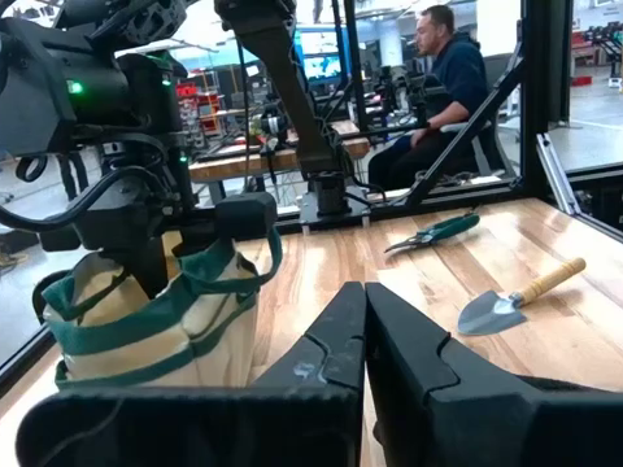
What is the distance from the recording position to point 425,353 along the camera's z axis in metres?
0.068

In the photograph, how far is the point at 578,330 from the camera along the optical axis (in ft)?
1.322

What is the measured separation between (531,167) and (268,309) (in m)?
0.569

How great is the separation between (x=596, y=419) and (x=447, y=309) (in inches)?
18.39

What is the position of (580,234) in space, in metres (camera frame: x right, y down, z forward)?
(0.397, 0.001, 0.601)

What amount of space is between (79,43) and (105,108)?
0.179 ft

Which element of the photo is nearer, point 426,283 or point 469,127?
point 426,283

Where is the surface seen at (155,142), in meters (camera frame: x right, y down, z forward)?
(-0.115, -0.067, 0.313)

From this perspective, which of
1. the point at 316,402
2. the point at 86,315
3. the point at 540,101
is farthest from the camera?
the point at 540,101

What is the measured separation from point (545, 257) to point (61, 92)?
0.565 metres

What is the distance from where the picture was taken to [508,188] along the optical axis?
30.94 inches

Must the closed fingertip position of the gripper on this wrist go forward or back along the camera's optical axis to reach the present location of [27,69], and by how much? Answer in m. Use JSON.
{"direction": "forward", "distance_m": 0.141}

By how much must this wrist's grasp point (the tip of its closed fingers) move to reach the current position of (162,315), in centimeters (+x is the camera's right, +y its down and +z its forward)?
(-11.2, 3.5, 17.2)

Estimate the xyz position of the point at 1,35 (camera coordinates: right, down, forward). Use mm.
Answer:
(-176, -113, 244)

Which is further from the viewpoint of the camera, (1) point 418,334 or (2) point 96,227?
(2) point 96,227

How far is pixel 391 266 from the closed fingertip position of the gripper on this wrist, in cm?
50.6

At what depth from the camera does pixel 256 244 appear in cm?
78.3

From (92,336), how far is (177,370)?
59 millimetres

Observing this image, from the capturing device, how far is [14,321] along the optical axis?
2576 millimetres

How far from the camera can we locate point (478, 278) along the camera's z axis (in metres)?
0.531

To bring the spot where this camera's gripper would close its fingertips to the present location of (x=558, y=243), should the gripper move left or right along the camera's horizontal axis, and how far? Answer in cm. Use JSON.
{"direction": "right", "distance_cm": 34.0}

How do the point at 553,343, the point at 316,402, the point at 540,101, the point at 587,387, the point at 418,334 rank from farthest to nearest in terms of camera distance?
1. the point at 540,101
2. the point at 553,343
3. the point at 587,387
4. the point at 418,334
5. the point at 316,402

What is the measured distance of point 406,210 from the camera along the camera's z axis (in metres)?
0.792

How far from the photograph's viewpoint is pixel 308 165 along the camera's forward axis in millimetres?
723

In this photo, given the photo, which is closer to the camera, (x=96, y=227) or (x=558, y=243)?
(x=96, y=227)

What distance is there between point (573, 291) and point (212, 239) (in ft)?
1.324

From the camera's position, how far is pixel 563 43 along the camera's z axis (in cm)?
70.8
